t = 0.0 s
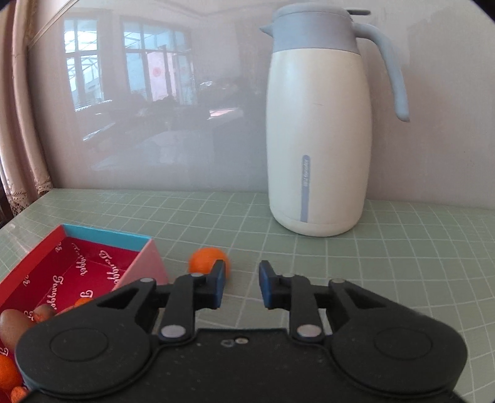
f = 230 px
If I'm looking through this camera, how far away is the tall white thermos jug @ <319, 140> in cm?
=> 21.2 centimeters
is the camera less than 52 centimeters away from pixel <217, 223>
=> yes
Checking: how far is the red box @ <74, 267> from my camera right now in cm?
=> 25.0 centimeters
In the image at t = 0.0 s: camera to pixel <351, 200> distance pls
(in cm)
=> 24.4 centimeters
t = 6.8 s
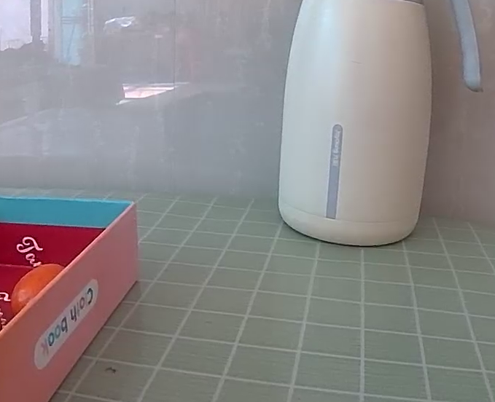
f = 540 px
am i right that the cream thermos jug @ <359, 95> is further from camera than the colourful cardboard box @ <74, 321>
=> yes
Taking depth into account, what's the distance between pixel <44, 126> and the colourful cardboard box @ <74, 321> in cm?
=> 41.4 centimeters
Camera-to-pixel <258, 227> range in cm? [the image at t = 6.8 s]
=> 49.1 centimeters
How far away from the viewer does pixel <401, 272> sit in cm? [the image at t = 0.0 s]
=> 19.7 centimeters
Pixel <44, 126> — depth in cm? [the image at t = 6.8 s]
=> 62.8 centimeters
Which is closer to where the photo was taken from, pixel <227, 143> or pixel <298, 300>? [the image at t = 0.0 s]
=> pixel <298, 300>
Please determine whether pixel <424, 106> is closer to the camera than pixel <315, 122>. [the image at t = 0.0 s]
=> no
